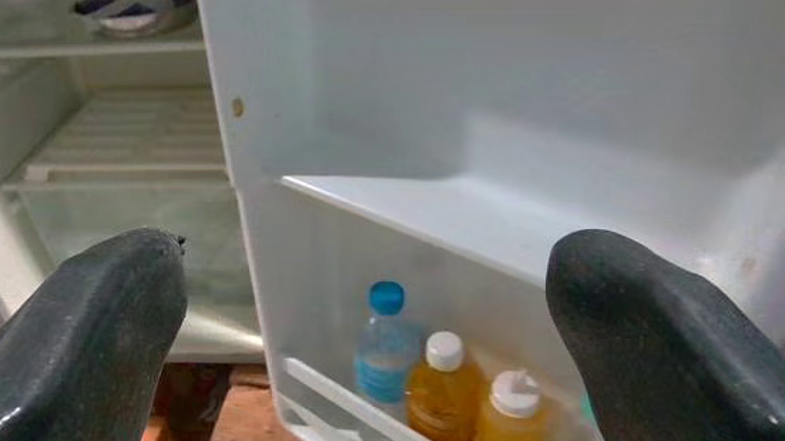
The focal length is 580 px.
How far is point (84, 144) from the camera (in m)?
0.820
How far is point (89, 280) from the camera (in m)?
0.073
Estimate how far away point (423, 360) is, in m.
0.520
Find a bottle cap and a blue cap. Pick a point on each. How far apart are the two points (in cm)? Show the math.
Bottle cap: at (445, 352), depth ≈ 48.8 cm
Blue cap: at (388, 295), depth ≈ 51.3 cm
Difference in the image plane ≈ 6.4 cm
Depth difference = 51.3 - 48.8 = 2.5 cm
Straight-line distance = √(difference in the image plane² + depth difference²) = √(6.4² + 2.5²) = 6.9 cm
